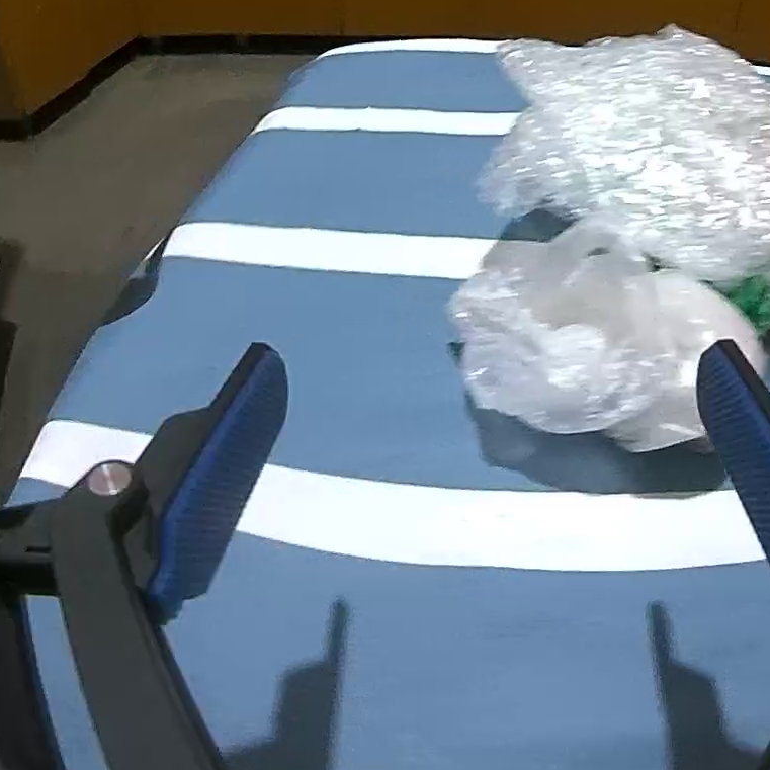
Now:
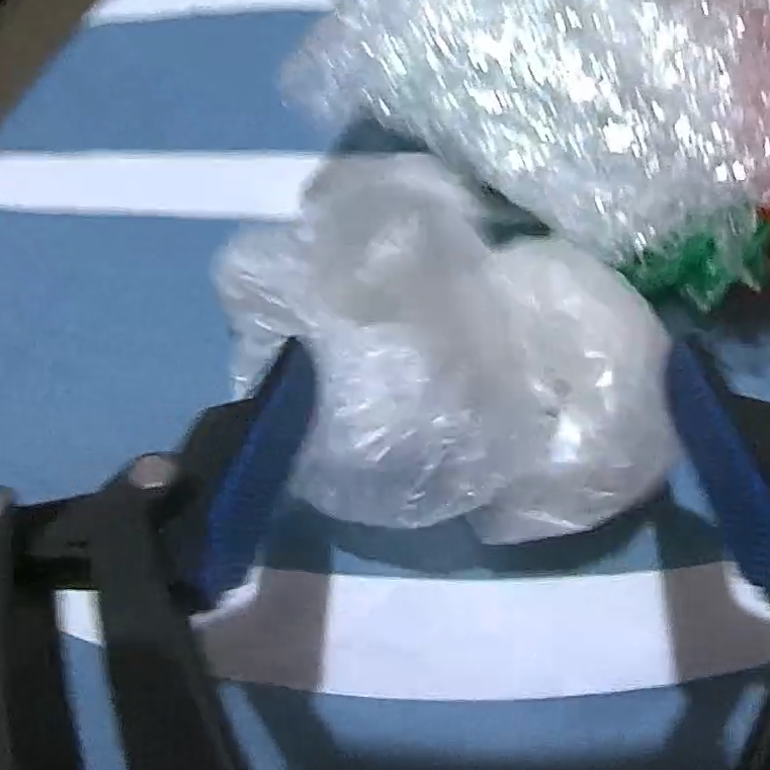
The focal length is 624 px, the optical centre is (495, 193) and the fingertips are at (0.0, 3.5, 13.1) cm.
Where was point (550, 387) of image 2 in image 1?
[682, 348]
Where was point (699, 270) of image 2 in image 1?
[756, 304]
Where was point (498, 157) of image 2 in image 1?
[633, 230]
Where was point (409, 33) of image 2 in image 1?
[569, 154]
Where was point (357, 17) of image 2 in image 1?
[530, 142]
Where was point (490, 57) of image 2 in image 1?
[626, 171]
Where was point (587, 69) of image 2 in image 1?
[686, 179]
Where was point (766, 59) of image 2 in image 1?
out of view
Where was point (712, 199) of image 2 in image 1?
[763, 255]
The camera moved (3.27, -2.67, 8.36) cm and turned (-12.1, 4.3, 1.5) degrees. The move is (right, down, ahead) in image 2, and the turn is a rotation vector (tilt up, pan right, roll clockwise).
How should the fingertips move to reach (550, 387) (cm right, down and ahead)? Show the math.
Match in image 1: (682, 348)
Lens distortion: small
With the camera's turn undone = (682, 348) rotated by (12.1, -4.3, -1.5) degrees = (630, 207)
Shift in y = 207 − 387 = -180 px
Pixels from centre = 207 − 193 = 14 px
Depth = (focal length × move down − pixels from centre × move ahead) ÷ shift = (624 × (-2.67) − 14 × 8.36) ÷ (-180) = (-1666.08 − 117.04) ÷ (-180) = -1783.12 ÷ (-180) = 9.9 cm
Right of the camera = (x − centre x) × depth ÷ focal length = (550 − 495) × 9.9 ÷ 624 = 0.9 cm
Down from the camera = (y − centre y) × depth ÷ focal length = (387 − 193) × 9.9 ÷ 624 = 3.1 cm
From the fingertips = (right, down, depth) − fingertips = (0.9, 3.1, 9.9) − (0.0, 3.5, 13.1) = (0.9, -0.4, -3.2) cm
Between the fingers? maybe
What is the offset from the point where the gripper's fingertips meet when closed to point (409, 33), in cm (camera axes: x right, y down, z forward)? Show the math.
Match in image 1: (569, 154)
Lens distortion: small
With the camera's turn undone = (569, 154) rotated by (12.1, -4.3, -1.5) degrees = (521, 17)
Shift in x = 521 − 409 = 112 px
Pixels from centre = 521 − 495 = 26 px
Depth = (focal length × move right − pixels from centre × move ahead) ÷ shift = (624 × 3.27 − 26 × 8.36) ÷ 112 = (2040.48 − 217.36) ÷ 112 = 1823.12 ÷ 112 = 16.3 cm
Right of the camera ≈ -2.3 cm
Down from the camera ≈ -4.3 cm
From the fingertips = (right, down, depth) − fingertips = (-2.3, -4.3, 16.3) − (0.0, 3.5, 13.1) = (-2.3, -7.8, 3.2) cm
Between the fingers? no
